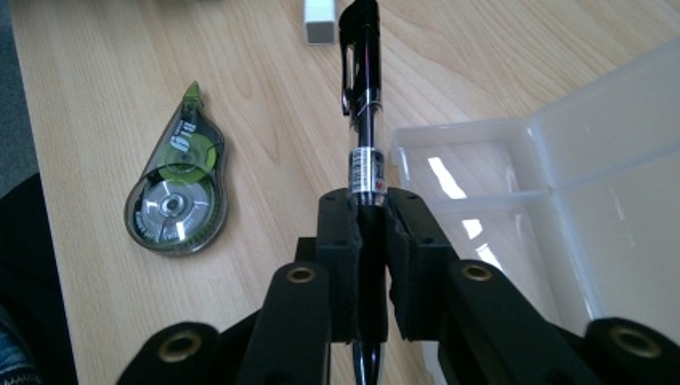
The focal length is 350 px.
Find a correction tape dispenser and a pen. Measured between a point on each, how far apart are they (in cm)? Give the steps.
Correction tape dispenser: pixel (177, 188), depth ≈ 17.7 cm
Pen: pixel (363, 121), depth ≈ 11.1 cm
Offset across the image ≈ 9.2 cm
Depth offset = 17.7 - 11.1 = 6.6 cm
Distance = √(offset across the image² + depth offset²) = √(9.2² + 6.6²) = 11.3 cm
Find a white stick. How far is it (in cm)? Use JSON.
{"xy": [321, 20], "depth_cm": 21.0}
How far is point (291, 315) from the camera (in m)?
0.06
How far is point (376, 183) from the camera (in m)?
0.10
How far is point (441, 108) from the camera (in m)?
0.21
